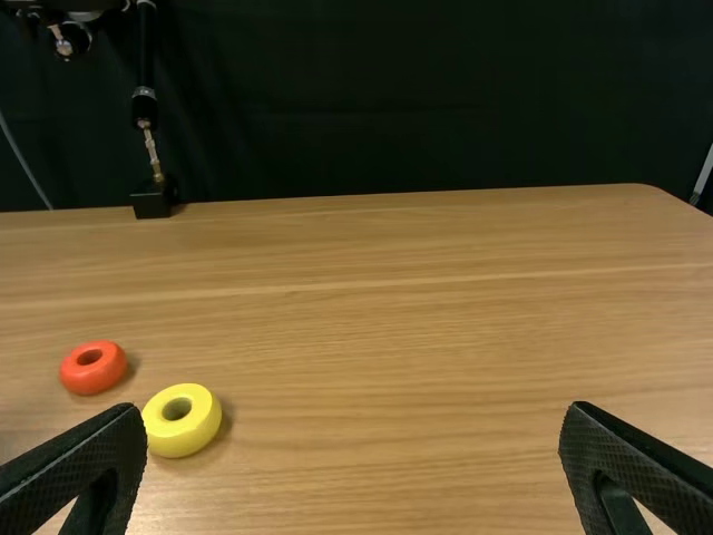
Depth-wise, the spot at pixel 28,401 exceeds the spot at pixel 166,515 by 7 cm.
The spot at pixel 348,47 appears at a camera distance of 63 cm.
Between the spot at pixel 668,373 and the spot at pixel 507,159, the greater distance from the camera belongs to the spot at pixel 507,159.
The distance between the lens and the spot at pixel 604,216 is 54 cm.
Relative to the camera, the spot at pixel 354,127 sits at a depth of 68 cm.
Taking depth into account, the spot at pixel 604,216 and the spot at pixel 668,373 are 28 cm apart.
